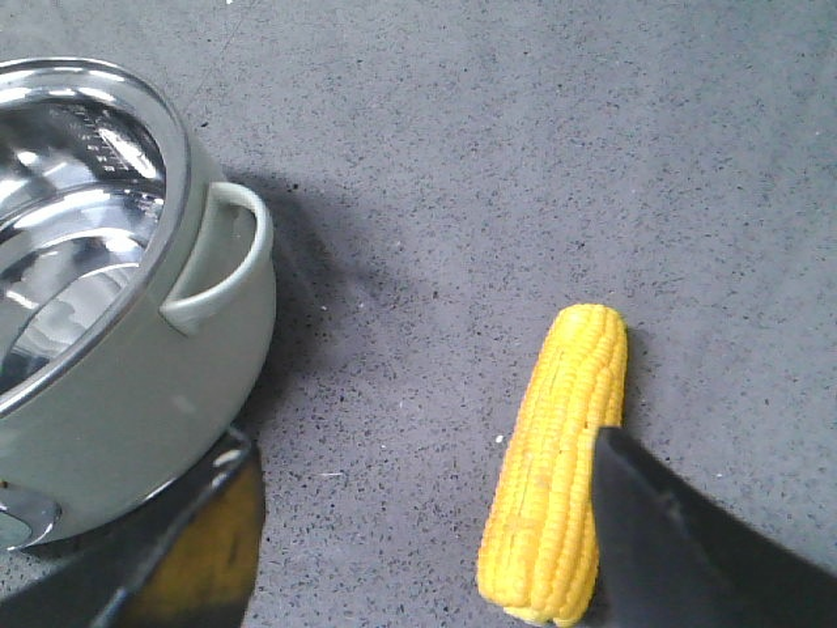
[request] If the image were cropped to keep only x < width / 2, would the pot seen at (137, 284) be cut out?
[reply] no
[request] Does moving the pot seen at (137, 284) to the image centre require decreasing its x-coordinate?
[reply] no
